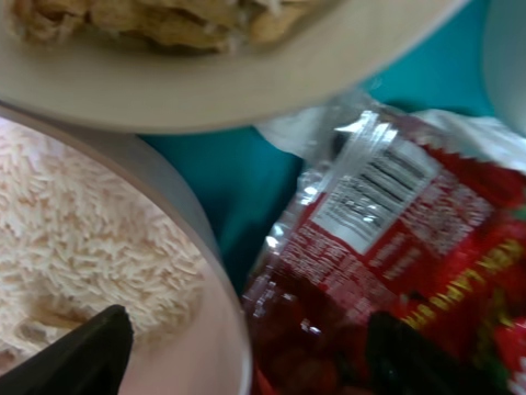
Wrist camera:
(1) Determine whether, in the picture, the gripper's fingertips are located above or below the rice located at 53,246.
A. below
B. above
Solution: A.
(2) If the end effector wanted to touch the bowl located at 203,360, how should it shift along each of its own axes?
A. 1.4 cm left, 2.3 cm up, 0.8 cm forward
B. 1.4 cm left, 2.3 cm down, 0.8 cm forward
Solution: B.
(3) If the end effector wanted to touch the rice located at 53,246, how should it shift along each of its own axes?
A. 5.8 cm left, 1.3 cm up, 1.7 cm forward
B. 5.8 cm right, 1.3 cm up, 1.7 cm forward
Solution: A.
